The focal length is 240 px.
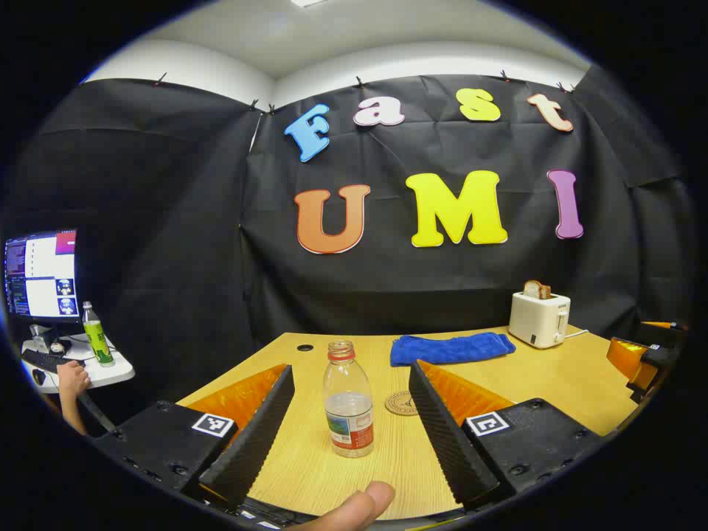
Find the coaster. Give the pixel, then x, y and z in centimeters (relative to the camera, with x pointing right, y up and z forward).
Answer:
(400, 403), at (8.7, -29.3, 36.0)

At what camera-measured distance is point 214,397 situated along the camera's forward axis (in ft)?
0.278

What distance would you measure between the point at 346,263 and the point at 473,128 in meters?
0.791

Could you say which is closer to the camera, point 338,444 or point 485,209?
point 338,444

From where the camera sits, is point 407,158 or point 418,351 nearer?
point 418,351

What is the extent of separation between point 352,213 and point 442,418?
784 millimetres

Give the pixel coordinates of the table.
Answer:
[549,383]

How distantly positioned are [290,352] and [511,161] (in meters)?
1.058

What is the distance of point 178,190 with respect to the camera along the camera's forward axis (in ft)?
2.091

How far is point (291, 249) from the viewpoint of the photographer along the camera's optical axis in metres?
0.845

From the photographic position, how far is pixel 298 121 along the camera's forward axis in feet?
2.954

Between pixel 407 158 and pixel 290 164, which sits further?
pixel 290 164

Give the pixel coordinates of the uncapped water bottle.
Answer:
[349,402]

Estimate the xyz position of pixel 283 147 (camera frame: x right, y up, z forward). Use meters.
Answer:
(-0.321, 0.607, 0.905)

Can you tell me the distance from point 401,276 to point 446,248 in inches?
7.17

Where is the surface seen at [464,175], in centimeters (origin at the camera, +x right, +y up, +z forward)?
(38.4, 36.0, 69.6)

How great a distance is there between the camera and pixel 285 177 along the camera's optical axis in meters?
0.885

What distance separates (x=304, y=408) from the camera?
35.5cm

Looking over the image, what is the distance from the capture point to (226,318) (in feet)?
2.557

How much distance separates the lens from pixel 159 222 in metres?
0.590
